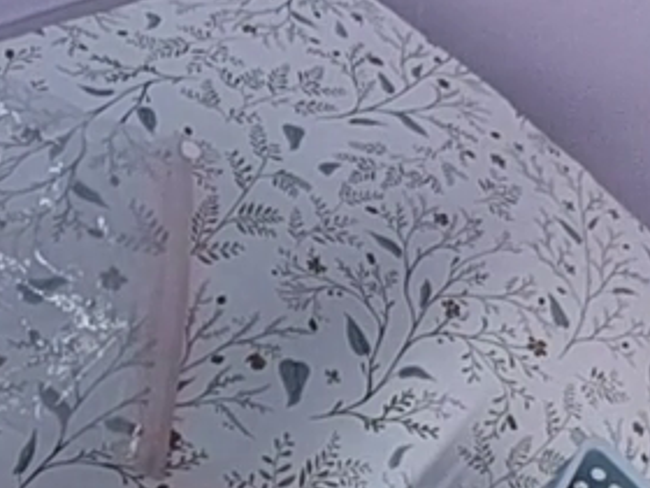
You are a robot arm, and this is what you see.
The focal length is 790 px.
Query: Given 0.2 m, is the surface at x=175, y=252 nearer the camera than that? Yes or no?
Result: no
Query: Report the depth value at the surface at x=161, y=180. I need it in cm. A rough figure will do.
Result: Around 54 cm.
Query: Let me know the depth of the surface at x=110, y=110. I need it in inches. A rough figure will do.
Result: Looks like 22 in.
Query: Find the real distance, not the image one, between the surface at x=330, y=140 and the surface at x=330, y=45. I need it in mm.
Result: It's about 145 mm.
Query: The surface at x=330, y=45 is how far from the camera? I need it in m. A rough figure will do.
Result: I'd estimate 0.74 m.
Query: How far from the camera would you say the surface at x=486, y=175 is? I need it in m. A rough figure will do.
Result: Approximately 0.70 m.
